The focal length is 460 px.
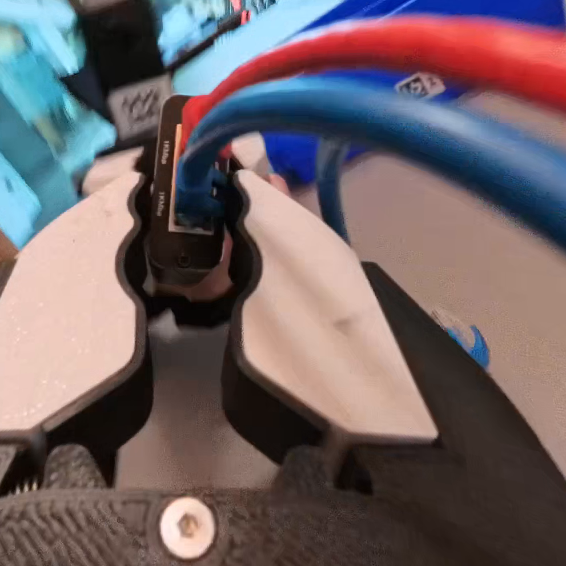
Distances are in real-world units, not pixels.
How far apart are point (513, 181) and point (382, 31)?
0.088 feet

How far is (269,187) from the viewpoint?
0.117m

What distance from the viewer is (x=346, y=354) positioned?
8.1cm

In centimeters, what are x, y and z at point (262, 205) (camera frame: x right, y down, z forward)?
(-0.5, -1.9, 11.0)

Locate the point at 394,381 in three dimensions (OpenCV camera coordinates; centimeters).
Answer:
(1.6, 1.4, 7.8)

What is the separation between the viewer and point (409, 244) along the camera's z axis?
327 millimetres

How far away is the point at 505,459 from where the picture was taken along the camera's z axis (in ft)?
0.237

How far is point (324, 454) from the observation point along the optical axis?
0.068 metres

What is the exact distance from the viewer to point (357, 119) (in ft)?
0.176

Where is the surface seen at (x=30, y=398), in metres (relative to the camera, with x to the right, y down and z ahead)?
(-0.037, 0.017, 0.065)

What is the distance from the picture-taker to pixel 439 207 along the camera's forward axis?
1.119 feet

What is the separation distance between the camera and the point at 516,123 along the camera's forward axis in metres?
0.373

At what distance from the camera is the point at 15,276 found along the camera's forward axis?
0.267 feet
